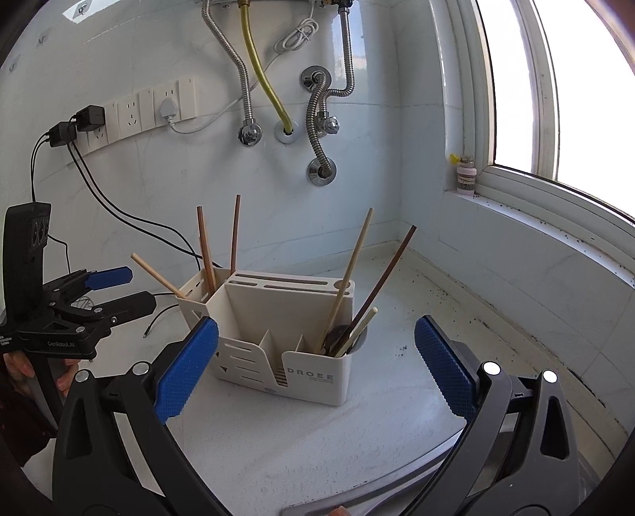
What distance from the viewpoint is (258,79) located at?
0.374 m

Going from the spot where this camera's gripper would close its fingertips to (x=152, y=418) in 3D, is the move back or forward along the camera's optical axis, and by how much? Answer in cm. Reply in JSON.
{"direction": "back", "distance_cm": 8.5}

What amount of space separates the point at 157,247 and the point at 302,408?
437mm

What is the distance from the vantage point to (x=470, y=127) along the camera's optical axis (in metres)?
0.396

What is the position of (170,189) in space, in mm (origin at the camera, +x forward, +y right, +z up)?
(423, -296, 126)

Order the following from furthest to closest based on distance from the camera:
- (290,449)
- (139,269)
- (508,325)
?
1. (139,269)
2. (508,325)
3. (290,449)

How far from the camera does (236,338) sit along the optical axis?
0.309 m

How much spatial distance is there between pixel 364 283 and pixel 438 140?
0.363m

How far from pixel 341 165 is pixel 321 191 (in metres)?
0.074

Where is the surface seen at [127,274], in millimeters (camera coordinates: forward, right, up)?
(209, -206, -26)

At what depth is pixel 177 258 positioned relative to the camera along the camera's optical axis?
19.19 inches

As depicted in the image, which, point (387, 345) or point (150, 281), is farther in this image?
point (150, 281)

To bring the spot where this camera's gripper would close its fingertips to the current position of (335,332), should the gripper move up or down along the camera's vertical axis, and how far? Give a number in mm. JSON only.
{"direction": "down", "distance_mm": 52}

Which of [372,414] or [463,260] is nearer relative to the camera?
[372,414]

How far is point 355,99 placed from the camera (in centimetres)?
46.3

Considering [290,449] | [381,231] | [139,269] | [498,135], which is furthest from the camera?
[381,231]

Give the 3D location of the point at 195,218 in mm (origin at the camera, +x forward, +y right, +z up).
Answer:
(468, -252, 67)

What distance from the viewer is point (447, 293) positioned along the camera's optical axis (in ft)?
1.595

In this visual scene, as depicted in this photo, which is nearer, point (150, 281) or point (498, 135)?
point (498, 135)

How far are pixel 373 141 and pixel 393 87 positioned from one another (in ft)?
0.521

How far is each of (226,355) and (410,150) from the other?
1.853 ft

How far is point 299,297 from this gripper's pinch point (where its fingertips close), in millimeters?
138

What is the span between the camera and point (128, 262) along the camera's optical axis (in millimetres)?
445

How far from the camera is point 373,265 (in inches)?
24.56

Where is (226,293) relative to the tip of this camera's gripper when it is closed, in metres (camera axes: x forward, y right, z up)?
(0.158, -0.113, -0.017)

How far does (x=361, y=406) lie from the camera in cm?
28.6

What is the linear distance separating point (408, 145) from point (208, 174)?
1.502 feet
